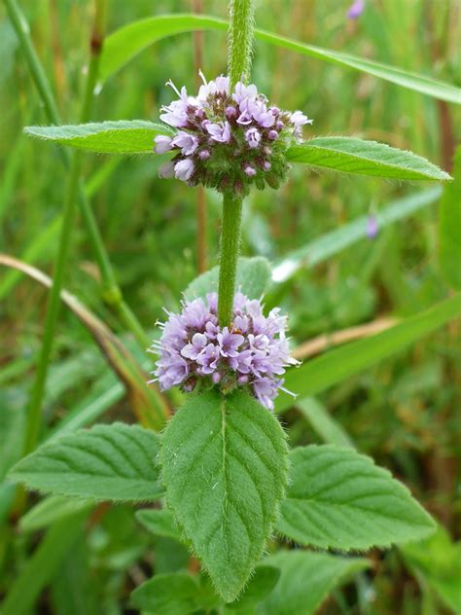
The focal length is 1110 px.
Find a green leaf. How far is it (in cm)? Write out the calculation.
Location: (225, 482)
Edges: (217, 392), (230, 600)
Apparent span = √((230 − 217)² + (600 − 392)²) = 208 px
Physical span ≈ 2.8 cm
Depth = focal length × physical span / apparent span = 1110 × 2.8 / 208 = 14.9 cm
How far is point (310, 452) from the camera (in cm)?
17.7
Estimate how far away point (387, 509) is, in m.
0.172
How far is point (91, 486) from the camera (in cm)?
16.9
